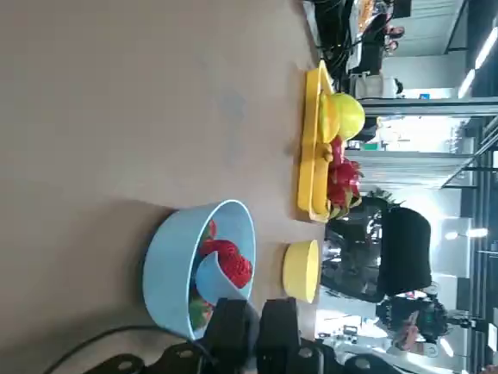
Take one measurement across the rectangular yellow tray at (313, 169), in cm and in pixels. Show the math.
Actual span ≈ 31.0 cm
Edges: (313, 219), (318, 67)
Apparent span = √((318 − 313)² + (219 − 67)²) = 152 px
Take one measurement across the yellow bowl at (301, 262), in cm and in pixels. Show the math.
Actual span ≈ 10.0 cm
Edges: (297, 298), (304, 241)
Apparent span = √((304 − 297)² + (298 − 241)²) = 57 px
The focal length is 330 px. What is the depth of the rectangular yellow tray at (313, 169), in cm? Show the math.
Distance from the camera = focal length × actual span / apparent span = 330 × 31.0 / 152 = 67.3 cm
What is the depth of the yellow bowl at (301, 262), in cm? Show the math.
Distance from the camera = focal length × actual span / apparent span = 330 × 10.0 / 57 = 57.9 cm
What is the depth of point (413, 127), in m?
6.23
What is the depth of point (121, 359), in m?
0.10
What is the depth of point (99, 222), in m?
0.20
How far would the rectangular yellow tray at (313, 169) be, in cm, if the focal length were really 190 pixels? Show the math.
Distance from the camera = focal length × actual span / apparent span = 190 × 31.0 / 152 = 38.8 cm
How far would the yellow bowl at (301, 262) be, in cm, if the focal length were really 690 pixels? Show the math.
Distance from the camera = focal length × actual span / apparent span = 690 × 10.0 / 57 = 121.1 cm
